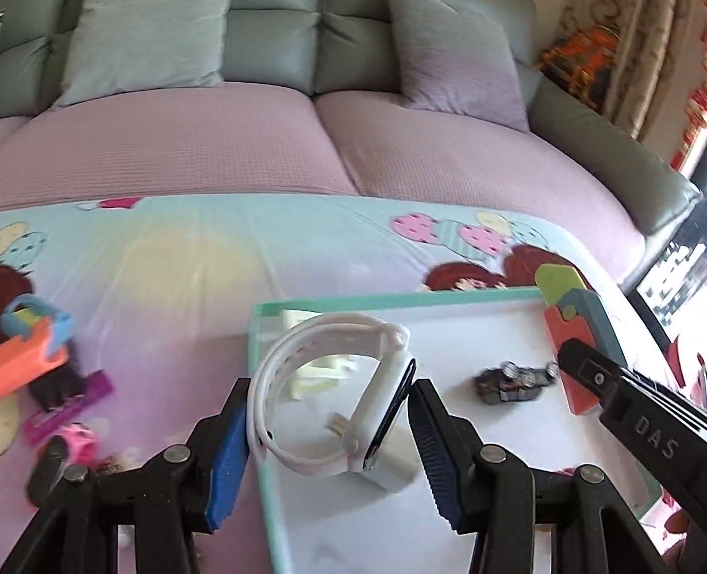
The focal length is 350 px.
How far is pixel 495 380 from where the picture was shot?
0.733ft

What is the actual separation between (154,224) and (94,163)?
0.699 feet

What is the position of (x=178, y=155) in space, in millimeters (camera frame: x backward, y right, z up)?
(-416, -235, 181)

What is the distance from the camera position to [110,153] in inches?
15.55

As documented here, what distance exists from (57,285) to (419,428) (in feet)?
1.00

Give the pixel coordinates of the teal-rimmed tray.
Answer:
(254, 355)

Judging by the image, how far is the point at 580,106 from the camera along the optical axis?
903 millimetres

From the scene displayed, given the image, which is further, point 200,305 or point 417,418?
point 200,305

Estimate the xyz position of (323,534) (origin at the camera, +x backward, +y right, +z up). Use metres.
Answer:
(-0.161, -0.015, -0.137)

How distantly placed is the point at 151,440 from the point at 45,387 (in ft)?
0.26

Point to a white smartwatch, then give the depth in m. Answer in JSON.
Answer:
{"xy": [332, 401], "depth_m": 0.221}

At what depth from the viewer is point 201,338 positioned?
23.4 centimetres

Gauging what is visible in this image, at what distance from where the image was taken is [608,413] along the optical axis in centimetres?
10.1

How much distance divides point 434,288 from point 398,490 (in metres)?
0.18

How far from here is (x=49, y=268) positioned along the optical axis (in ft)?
0.77

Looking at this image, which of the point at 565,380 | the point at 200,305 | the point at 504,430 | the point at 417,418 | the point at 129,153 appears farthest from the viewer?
the point at 129,153

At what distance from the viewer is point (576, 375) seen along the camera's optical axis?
14.8 centimetres

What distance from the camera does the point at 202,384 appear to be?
211 millimetres

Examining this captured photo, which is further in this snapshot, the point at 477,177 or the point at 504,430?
the point at 477,177
